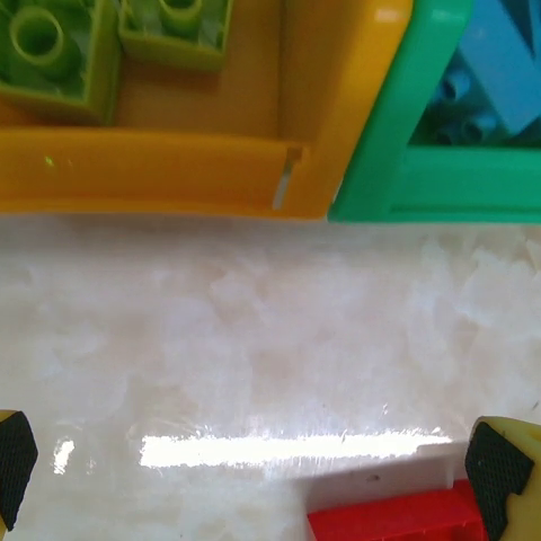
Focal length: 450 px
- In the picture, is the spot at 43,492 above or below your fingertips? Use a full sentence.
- The spot at 43,492 appears below the fingertips in the picture.
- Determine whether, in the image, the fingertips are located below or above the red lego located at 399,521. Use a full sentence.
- In the image, the fingertips are above the red lego located at 399,521.
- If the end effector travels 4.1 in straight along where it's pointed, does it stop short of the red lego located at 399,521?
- No.
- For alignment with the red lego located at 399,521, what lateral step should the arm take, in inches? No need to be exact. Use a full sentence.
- The lateral shift required before the jaws line up with the red lego located at 399,521 is 2 in to the right.
